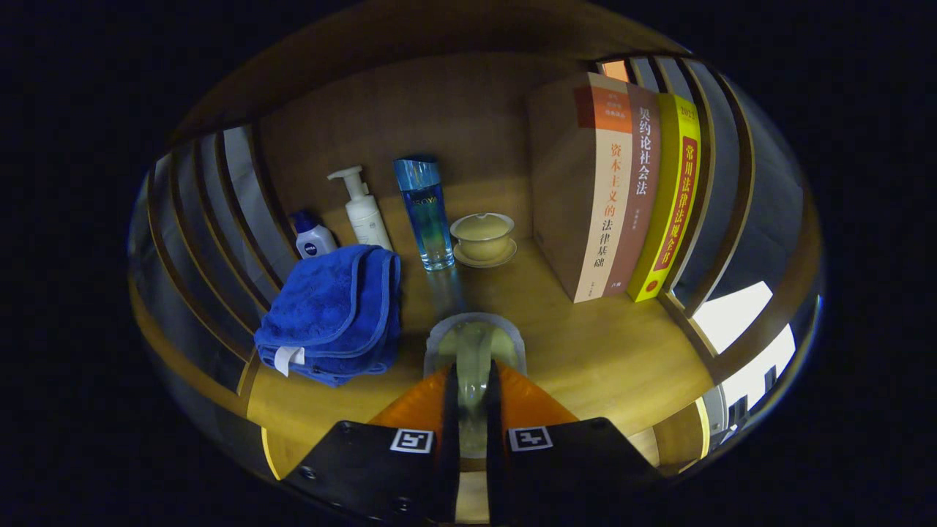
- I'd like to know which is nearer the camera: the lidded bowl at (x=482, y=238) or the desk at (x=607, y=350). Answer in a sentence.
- Comparing the lidded bowl at (x=482, y=238) with the desk at (x=607, y=350), the nearer to the camera is the desk.
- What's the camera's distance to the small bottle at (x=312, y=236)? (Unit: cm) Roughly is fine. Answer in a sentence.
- Measured from the camera, the small bottle at (x=312, y=236) is 32cm away.
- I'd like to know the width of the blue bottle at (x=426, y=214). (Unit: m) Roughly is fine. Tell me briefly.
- In reality, the blue bottle at (x=426, y=214) is 0.05m wide.
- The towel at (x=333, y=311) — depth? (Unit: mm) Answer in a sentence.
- The range from the camera to the towel at (x=333, y=311) is 201mm.
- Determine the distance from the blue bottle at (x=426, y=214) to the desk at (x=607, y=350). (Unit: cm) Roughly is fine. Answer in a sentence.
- The blue bottle at (x=426, y=214) and the desk at (x=607, y=350) sit about 29cm from each other.
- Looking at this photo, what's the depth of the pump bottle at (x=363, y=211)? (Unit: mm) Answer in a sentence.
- Measured from the camera, the pump bottle at (x=363, y=211) is 312mm away.
